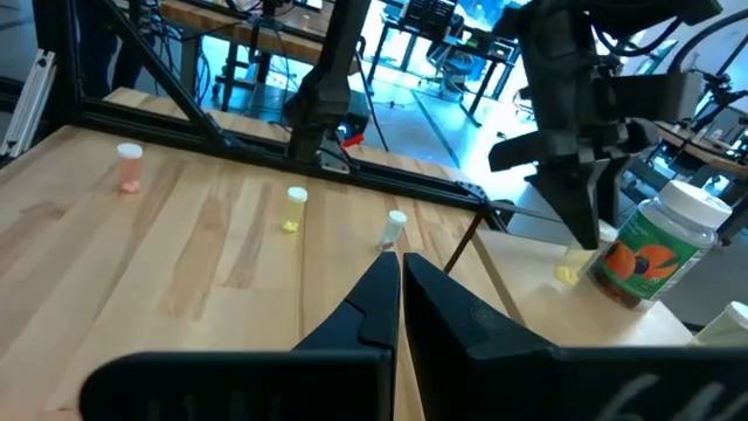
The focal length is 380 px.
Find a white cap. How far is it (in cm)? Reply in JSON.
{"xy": [684, 198], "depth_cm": 31.5}
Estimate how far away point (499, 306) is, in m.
0.53
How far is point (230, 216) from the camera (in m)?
0.51
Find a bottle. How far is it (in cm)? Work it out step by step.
Position in the image: (669, 235)
Edges: (607, 295), (707, 193)
Size in pixels = √((707 - 607)² + (295 - 193)²) = 143 px
Actual size ≈ 12.0 cm
Distance from the camera = focal length · actual size / size in pixels = 380 · 12.0 / 143 = 31.9 cm
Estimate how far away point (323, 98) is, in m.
0.58
